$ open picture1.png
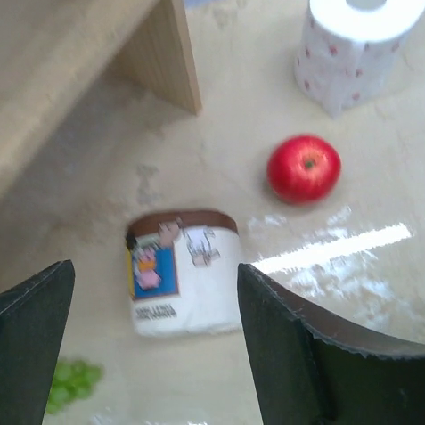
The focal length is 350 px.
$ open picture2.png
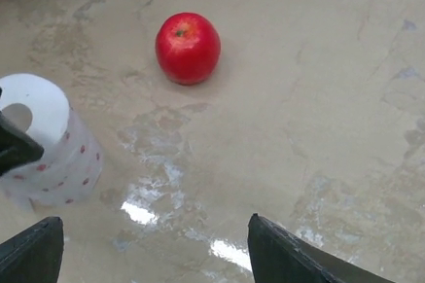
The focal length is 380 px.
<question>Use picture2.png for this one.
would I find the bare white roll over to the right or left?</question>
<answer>left</answer>
